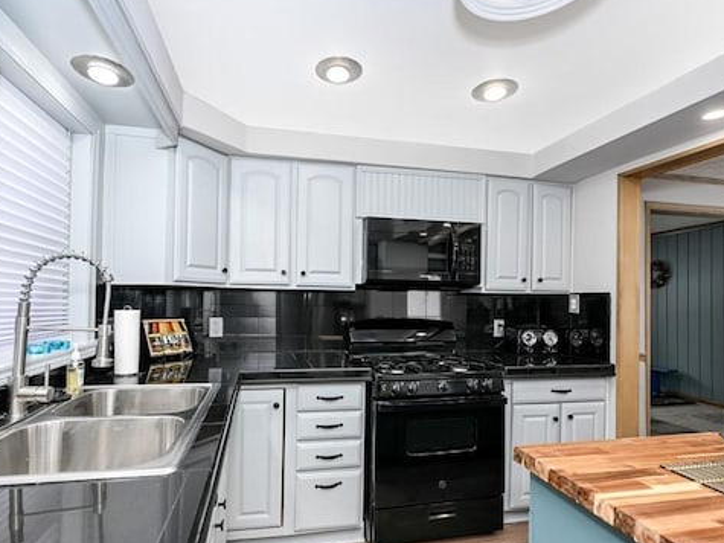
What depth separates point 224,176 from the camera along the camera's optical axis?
2.58m

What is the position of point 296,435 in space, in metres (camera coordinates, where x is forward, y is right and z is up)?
(2.20, -0.35, -0.87)

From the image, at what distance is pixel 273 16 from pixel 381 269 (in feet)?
4.92

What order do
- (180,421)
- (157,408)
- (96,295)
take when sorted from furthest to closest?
(96,295) → (157,408) → (180,421)

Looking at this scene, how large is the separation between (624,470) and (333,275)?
1.93 m

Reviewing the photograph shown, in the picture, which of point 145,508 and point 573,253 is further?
point 573,253

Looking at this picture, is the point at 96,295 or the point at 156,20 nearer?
the point at 156,20

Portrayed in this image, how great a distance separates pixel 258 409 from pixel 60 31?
175 centimetres

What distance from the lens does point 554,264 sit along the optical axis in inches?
124

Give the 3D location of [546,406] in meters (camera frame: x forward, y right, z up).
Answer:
(2.60, 1.12, -0.83)

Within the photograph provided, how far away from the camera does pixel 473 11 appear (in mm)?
1576

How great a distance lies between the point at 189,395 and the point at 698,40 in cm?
254

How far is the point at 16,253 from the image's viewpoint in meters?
1.57

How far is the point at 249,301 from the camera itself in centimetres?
280

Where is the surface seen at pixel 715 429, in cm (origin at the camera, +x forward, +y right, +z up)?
(466, 379, -170)

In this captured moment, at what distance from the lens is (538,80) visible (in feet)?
7.17

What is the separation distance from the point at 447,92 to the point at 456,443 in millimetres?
1895

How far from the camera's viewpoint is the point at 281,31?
70.1 inches

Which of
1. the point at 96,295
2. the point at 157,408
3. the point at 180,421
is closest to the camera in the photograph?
the point at 180,421

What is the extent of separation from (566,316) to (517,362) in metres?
0.74

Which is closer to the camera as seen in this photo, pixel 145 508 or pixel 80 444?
pixel 145 508

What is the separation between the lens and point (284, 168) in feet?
8.82

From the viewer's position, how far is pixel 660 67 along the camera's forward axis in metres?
2.05
